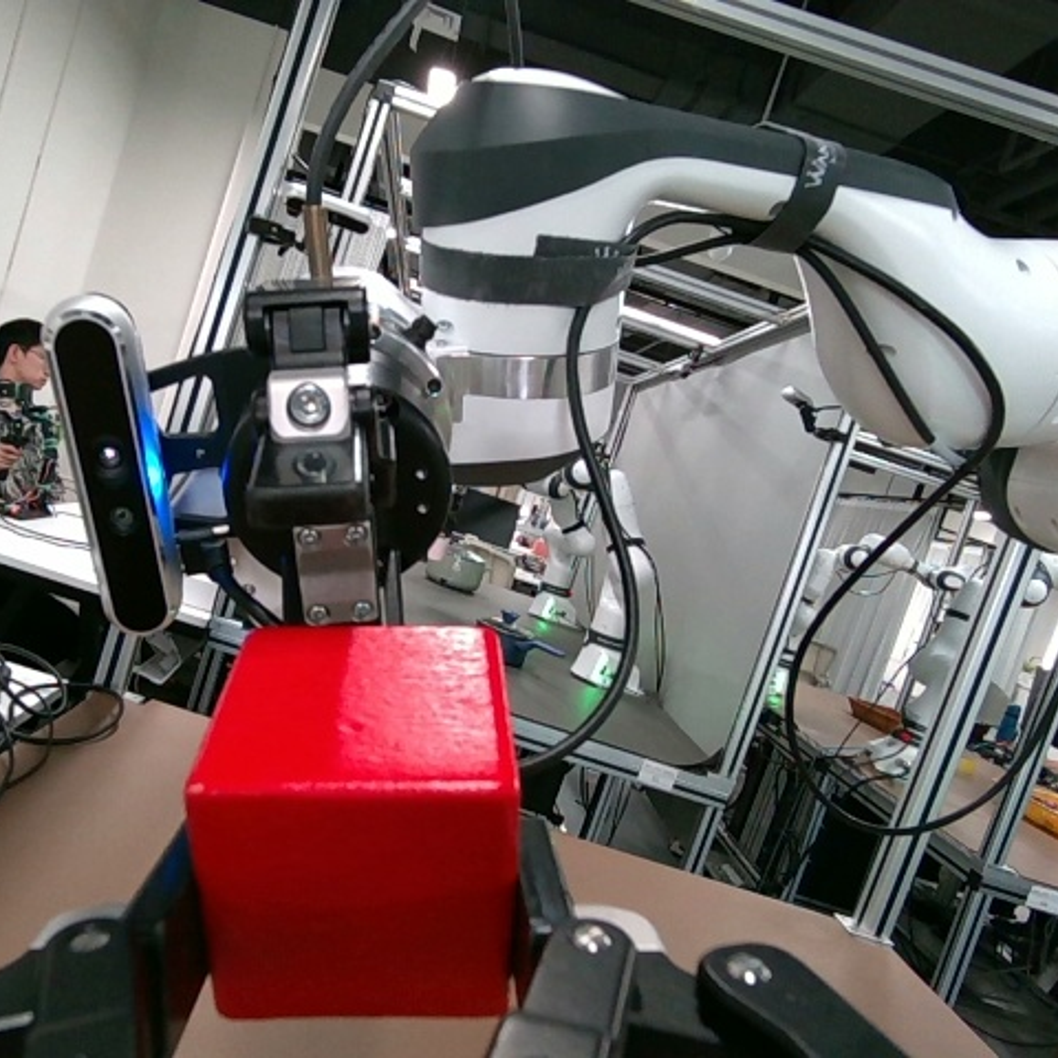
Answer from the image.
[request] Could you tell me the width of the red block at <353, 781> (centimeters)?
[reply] approximately 4.8 cm
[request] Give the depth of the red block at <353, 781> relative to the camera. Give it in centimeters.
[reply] approximately 12.3 cm
